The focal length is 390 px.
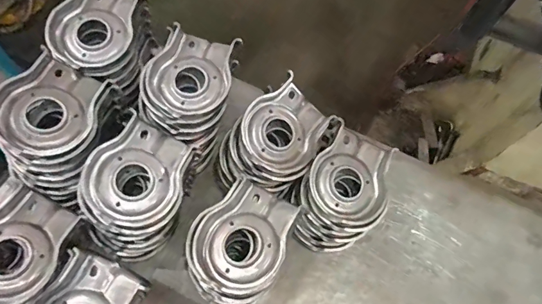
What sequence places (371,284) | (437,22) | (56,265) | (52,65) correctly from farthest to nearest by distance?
(437,22) > (371,284) > (52,65) > (56,265)

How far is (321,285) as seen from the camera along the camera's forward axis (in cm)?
53.6

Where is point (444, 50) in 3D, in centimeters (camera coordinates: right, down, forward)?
(67.8, -39.9, 153.1)

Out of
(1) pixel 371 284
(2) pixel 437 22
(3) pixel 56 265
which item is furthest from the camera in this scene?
(2) pixel 437 22

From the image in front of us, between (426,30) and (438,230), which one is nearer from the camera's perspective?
(438,230)

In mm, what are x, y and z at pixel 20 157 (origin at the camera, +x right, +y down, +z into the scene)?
(-280, 6, 437)

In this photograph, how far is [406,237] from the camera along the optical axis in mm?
572

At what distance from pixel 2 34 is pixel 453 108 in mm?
1792

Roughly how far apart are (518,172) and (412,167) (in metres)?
0.166

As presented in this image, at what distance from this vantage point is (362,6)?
176.4cm

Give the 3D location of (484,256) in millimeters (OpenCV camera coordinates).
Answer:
(315, 155, 576)

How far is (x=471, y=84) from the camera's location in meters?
1.193

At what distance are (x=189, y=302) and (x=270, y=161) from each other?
216 mm

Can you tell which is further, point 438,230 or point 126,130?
point 438,230

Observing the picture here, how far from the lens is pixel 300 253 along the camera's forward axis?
550 mm

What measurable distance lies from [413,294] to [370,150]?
0.211 metres

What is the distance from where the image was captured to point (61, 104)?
0.451 m

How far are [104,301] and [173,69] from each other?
28.7 cm

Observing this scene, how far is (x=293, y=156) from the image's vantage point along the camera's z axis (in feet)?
1.697

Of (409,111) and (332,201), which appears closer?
(332,201)

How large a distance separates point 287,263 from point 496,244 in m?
0.317

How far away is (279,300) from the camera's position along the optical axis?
1.716 feet

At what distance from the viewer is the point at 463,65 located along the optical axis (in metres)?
1.496
